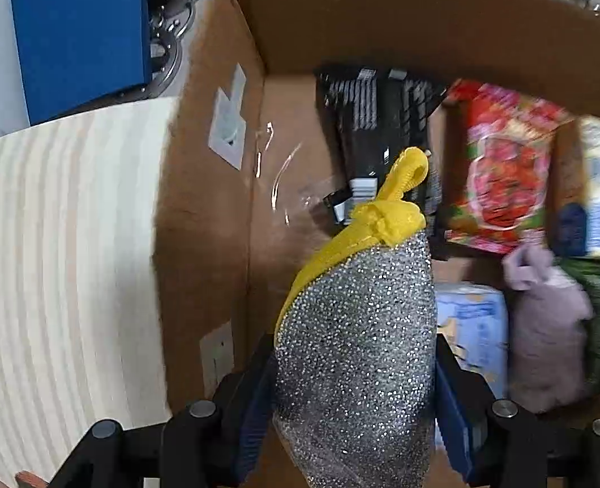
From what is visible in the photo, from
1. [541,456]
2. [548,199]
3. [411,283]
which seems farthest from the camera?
[548,199]

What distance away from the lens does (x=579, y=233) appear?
0.457 ft

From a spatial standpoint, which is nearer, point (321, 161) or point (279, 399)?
point (279, 399)

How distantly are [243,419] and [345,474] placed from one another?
0.041 meters

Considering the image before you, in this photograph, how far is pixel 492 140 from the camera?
0.166 metres

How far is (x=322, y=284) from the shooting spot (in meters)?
0.096

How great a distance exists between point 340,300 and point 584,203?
0.147m

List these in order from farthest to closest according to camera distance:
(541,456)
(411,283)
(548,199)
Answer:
(548,199) → (411,283) → (541,456)

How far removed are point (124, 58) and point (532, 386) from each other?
32.10 inches

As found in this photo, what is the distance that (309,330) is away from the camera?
3.82 inches

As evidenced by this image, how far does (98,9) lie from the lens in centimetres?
51.5

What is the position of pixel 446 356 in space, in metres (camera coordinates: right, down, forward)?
(0.043, 0.034, 0.094)

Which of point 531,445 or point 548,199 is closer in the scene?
point 531,445

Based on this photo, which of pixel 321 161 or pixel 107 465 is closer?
pixel 107 465

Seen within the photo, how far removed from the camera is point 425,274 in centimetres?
9.3

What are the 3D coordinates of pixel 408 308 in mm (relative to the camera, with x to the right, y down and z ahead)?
(29, 17, 89)

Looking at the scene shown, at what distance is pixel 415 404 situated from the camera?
0.085 m

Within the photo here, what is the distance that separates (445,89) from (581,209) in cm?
10.9

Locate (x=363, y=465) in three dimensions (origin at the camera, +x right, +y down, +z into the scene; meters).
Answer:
(0.016, 0.064, 0.085)

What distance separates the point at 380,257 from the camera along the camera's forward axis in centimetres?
9.2

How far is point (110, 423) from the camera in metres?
0.067

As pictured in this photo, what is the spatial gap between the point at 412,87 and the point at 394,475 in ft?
0.649

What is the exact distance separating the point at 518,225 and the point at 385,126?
0.094 meters
